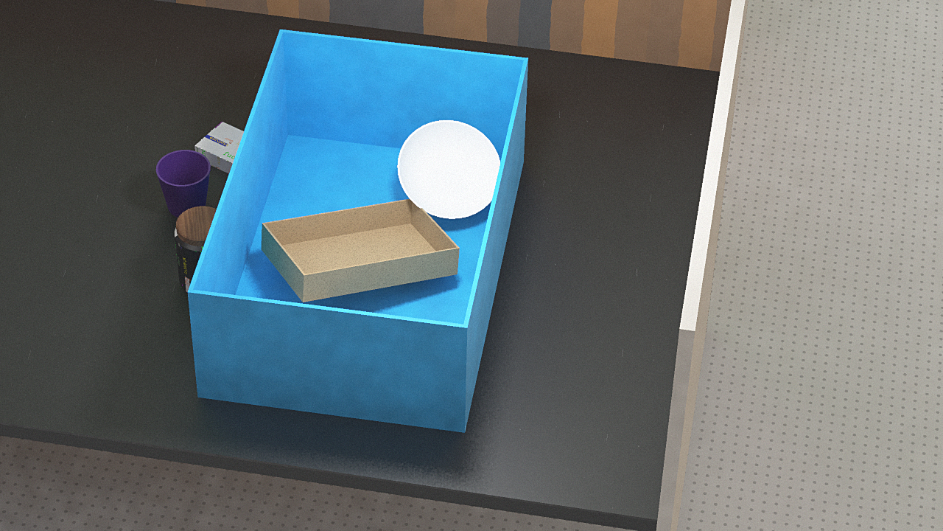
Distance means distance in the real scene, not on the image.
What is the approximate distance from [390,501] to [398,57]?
87.0cm

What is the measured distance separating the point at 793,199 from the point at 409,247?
1331 millimetres

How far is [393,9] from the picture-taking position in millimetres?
4015

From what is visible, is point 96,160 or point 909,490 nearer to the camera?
point 96,160

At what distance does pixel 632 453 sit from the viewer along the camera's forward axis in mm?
3359

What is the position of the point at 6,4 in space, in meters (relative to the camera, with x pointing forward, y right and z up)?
(4.080, -0.819, 0.460)

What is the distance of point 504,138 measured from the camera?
3769 mm

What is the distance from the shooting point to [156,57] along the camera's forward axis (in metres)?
3.982

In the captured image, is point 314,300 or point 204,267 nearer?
point 204,267

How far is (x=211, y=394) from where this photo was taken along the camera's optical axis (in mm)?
3414

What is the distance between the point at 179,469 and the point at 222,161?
0.687 m

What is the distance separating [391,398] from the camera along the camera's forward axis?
11.013ft

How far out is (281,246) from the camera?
3.504 meters

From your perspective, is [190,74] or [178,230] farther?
[190,74]

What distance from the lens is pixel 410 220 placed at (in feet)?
12.090

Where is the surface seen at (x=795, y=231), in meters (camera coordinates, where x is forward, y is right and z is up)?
(4.644, 0.649, 0.067)

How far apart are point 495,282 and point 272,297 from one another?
0.344 meters
